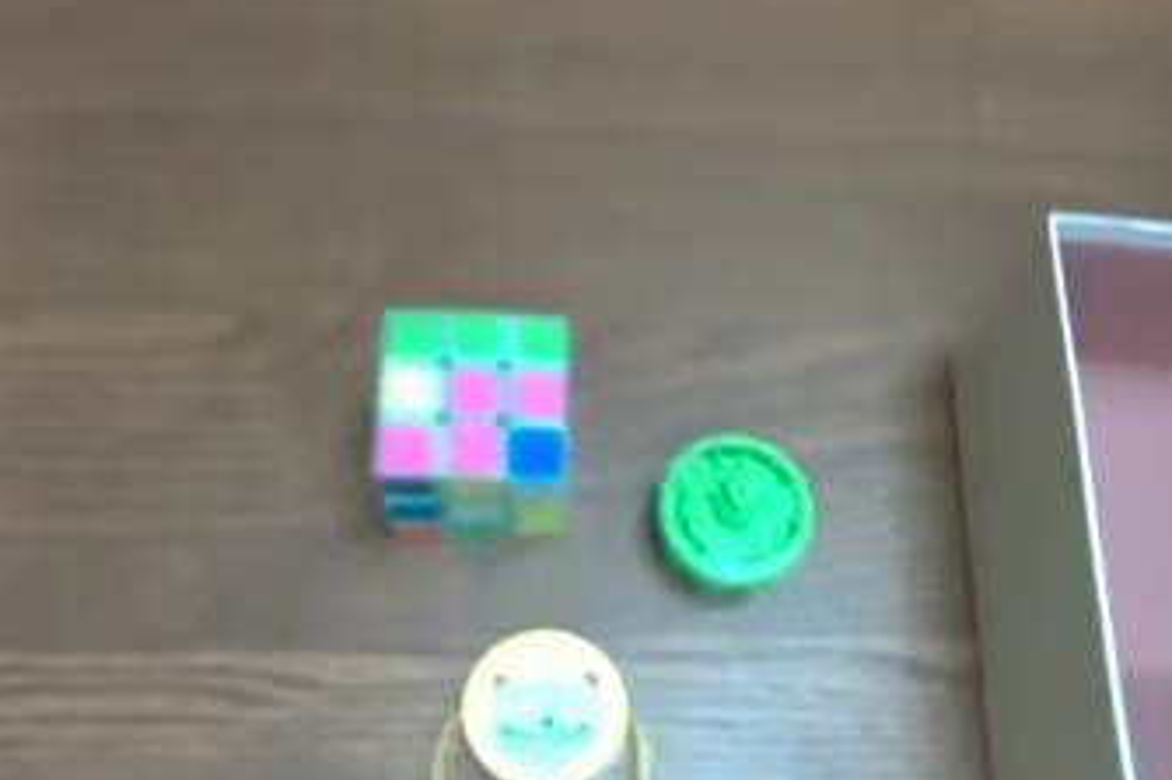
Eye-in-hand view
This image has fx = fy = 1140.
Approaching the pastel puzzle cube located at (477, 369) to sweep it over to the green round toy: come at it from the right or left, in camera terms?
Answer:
left
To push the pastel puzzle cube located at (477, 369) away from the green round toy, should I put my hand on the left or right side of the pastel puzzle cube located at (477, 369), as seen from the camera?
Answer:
right
